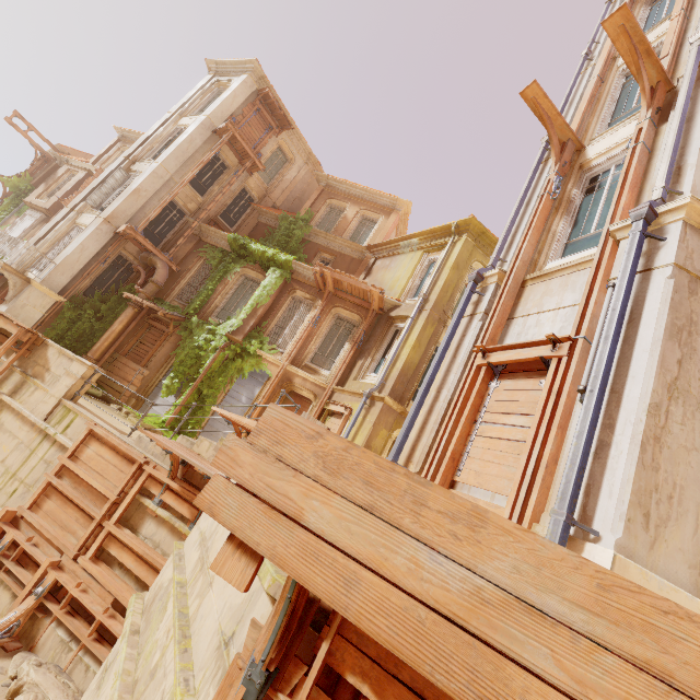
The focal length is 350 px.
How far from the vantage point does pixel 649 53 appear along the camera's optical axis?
6.06 metres

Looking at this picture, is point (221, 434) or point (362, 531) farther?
point (221, 434)

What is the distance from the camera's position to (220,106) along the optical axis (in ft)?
61.3

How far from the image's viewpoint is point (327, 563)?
4.72ft

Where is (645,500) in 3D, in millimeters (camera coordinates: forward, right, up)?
(3084, 2607, -1325)

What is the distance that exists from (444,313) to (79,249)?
15761 mm

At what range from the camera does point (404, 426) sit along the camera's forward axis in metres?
5.75

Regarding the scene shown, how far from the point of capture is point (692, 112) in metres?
5.39

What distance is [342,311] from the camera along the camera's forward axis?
15.8m

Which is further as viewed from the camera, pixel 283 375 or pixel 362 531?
pixel 283 375

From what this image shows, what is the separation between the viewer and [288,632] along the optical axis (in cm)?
245

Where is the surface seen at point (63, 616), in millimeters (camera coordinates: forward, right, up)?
(6340, -5181, -4824)

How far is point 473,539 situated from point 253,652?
83.7 inches

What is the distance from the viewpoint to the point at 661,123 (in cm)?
598

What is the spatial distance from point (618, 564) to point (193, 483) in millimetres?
7394

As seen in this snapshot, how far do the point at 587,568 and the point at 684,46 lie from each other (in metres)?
10.3

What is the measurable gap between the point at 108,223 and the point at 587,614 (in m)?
19.9

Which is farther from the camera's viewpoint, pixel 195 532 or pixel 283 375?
pixel 283 375

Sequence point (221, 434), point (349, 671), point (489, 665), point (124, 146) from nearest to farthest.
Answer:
point (489, 665) → point (349, 671) → point (221, 434) → point (124, 146)

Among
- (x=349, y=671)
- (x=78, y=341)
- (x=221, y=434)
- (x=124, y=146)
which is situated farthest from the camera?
(x=124, y=146)

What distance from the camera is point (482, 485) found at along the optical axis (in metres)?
4.56

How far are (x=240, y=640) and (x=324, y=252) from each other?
62.4ft

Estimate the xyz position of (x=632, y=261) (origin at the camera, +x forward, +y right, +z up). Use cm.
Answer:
(407, 328, 102)
